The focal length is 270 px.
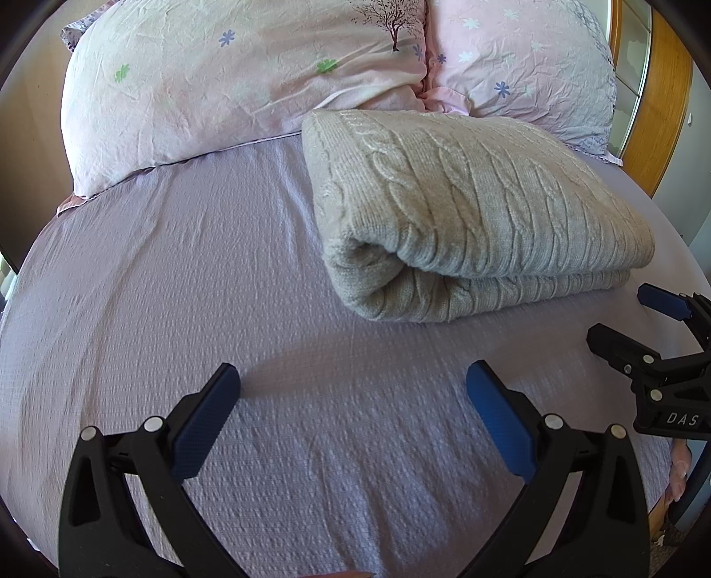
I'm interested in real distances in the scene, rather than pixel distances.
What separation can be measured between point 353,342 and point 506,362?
0.074m

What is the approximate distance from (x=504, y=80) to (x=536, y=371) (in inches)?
14.21

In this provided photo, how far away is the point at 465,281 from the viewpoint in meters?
0.117

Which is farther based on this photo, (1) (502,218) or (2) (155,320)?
(2) (155,320)

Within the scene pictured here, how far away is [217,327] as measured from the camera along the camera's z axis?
0.122m

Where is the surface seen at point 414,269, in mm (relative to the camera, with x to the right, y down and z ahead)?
(24, -9, 107)

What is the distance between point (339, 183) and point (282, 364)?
7.8 centimetres

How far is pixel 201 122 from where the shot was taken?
21.4cm

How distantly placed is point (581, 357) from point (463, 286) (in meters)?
0.088

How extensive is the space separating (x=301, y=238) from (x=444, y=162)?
0.306 ft

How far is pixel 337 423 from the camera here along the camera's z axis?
9.8 centimetres

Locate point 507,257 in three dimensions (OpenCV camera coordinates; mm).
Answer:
(61, -14, 97)

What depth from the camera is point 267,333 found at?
121 mm

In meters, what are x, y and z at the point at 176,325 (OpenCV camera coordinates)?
(-0.095, 0.018, 0.122)

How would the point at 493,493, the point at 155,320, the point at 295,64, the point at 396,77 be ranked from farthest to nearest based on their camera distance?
1. the point at 396,77
2. the point at 295,64
3. the point at 155,320
4. the point at 493,493

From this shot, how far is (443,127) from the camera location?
11.6 cm

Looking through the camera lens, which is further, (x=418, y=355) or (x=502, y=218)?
(x=418, y=355)

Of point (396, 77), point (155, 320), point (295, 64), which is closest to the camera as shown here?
point (155, 320)

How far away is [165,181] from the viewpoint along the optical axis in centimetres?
22.0

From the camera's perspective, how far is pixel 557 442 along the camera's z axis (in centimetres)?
5.3

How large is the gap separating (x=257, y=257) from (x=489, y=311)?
0.131 m

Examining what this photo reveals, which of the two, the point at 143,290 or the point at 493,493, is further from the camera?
the point at 143,290

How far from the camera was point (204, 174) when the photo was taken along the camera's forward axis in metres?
0.217
